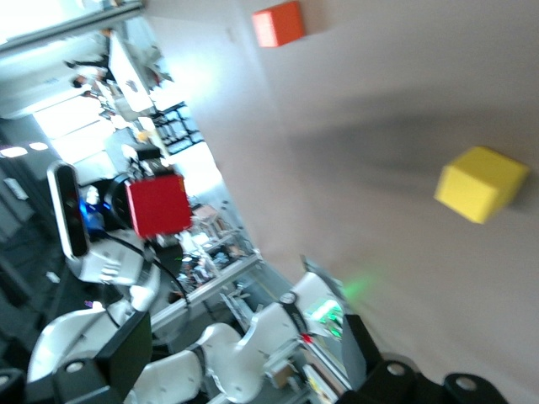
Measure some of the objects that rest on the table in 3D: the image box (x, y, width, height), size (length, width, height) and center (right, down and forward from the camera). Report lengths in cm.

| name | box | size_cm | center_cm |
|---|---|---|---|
| yellow cube | [435, 146, 95, 78] | [5.7, 4.3, 5.3] | [21.0, -2.0, 32.0] |

